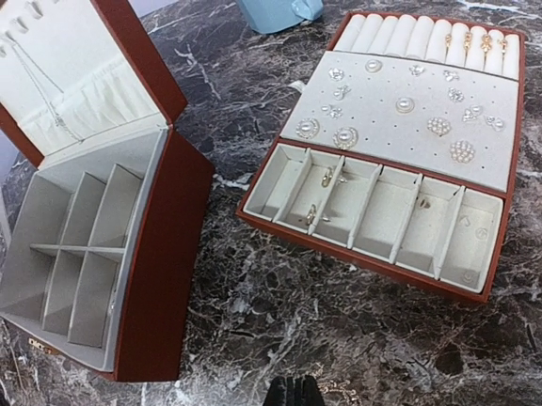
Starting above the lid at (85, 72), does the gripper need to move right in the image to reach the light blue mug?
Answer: yes
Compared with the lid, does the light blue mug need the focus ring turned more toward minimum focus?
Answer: no
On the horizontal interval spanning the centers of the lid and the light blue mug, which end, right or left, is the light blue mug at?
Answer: right
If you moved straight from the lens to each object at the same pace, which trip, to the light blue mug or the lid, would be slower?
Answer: the light blue mug
